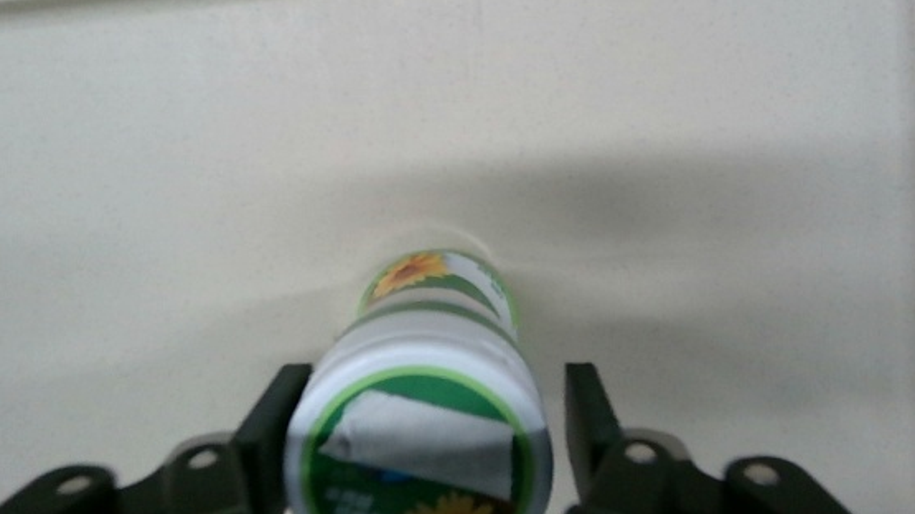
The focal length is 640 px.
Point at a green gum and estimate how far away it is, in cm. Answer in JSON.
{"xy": [419, 445], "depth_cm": 12.4}
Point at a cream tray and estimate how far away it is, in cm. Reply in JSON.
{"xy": [686, 99], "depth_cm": 20.2}
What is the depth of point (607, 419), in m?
0.12
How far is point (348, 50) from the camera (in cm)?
19.8
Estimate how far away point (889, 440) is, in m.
0.22
